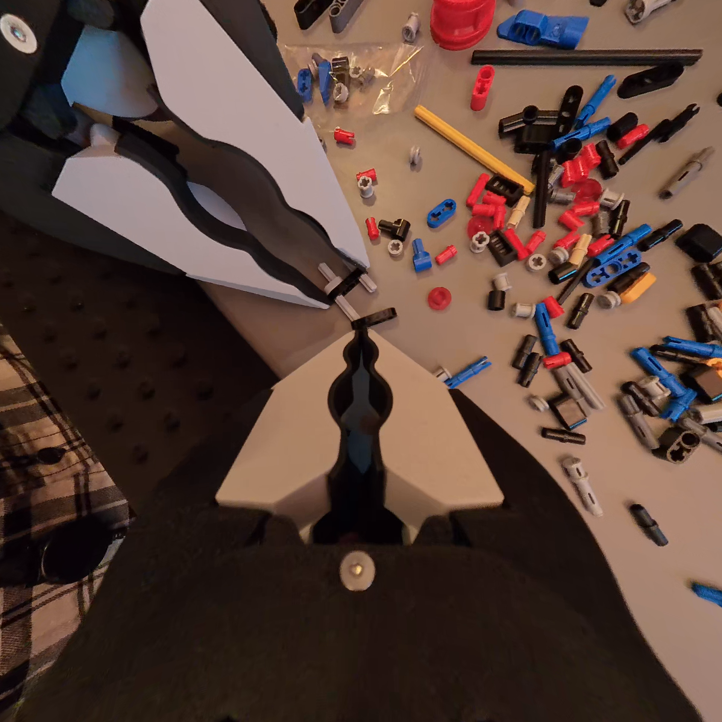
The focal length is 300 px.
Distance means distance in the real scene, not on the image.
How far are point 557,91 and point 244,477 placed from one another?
8.26 inches

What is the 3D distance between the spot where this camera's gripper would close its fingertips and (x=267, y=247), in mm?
73

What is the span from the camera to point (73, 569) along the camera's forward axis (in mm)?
163

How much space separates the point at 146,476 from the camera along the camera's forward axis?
5.99 inches

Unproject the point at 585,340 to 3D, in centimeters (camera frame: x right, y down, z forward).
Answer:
(10.2, -0.9, 13.7)

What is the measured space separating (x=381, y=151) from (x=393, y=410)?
5.65 inches

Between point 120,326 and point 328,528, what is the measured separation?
0.484 ft

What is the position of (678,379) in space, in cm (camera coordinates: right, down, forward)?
(13.6, 0.8, 13.0)

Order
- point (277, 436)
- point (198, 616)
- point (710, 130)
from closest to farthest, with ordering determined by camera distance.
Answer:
point (198, 616) < point (277, 436) < point (710, 130)

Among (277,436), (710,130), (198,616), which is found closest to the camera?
(198,616)

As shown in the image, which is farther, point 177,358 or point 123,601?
point 177,358

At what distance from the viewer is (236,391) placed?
14.9cm

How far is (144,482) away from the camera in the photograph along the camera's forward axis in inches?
6.00

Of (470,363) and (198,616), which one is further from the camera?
(470,363)

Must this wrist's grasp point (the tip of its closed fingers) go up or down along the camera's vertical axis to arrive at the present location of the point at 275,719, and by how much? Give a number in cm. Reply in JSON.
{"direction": "down", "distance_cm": 5.8}

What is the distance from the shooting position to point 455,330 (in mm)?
148

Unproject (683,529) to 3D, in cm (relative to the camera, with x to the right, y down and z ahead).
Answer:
(13.5, 7.0, 12.6)

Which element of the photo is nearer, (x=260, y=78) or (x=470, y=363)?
(x=260, y=78)

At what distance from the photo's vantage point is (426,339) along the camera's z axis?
0.494 ft

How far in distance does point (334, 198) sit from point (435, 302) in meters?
0.065

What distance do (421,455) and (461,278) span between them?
4.11 inches

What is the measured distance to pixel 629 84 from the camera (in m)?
0.136

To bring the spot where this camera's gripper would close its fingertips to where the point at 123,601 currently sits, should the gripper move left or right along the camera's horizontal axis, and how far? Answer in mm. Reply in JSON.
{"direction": "left", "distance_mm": 39}

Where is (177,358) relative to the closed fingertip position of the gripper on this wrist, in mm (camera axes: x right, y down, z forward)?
(-94, 14, 1)

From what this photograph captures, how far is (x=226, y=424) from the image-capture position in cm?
8.2

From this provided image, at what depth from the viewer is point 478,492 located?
6.6 centimetres

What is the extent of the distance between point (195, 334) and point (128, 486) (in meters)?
0.084
